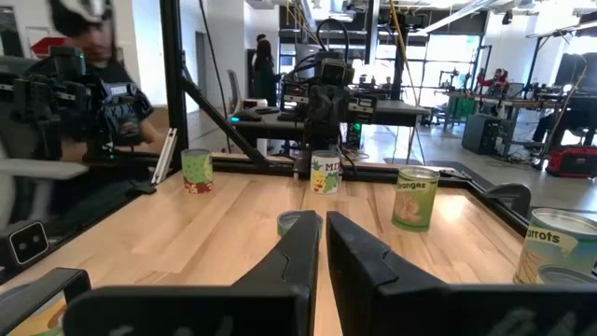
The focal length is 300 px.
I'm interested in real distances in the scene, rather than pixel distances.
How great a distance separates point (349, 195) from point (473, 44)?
207.01 inches

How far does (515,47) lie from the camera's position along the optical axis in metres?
4.629

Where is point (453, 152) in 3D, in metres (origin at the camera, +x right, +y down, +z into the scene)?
(2.377, -0.259, 4.553)

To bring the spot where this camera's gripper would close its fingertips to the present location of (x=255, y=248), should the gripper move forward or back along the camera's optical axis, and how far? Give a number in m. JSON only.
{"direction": "forward", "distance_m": 0.342}

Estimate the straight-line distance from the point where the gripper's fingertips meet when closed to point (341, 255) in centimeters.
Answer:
2.5

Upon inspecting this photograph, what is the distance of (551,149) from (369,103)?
4.461 metres

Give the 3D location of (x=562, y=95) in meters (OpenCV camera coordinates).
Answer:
(3.293, -0.918, 3.716)

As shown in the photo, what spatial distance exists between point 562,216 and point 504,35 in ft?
18.413

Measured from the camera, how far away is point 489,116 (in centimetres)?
445.4

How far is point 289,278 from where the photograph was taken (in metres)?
0.061

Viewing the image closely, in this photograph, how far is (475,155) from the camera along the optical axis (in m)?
4.481

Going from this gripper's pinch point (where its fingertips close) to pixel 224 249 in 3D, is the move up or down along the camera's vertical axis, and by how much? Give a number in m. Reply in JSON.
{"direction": "down", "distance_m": 0.099}

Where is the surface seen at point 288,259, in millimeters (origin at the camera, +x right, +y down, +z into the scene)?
(-2, 21, 70)

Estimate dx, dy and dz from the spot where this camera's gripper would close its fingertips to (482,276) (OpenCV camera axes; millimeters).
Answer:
(242, 126, 297)

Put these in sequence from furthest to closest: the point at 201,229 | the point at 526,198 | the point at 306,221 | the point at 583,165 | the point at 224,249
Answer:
1. the point at 583,165
2. the point at 526,198
3. the point at 201,229
4. the point at 224,249
5. the point at 306,221

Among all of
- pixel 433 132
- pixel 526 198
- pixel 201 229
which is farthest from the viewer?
pixel 433 132

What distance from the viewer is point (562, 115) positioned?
11.931 ft

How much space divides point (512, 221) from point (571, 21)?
18.396 feet

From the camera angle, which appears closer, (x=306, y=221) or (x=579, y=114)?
(x=306, y=221)

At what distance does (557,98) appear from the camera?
3.768 metres

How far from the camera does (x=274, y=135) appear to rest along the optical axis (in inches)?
45.25

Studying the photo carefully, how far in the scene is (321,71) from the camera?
0.584 meters

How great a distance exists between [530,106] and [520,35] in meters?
1.422

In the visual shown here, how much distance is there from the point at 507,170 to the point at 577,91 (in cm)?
121.4

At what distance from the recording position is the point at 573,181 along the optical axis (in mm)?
3498

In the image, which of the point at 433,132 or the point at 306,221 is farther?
the point at 433,132

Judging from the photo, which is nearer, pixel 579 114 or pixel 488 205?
pixel 488 205
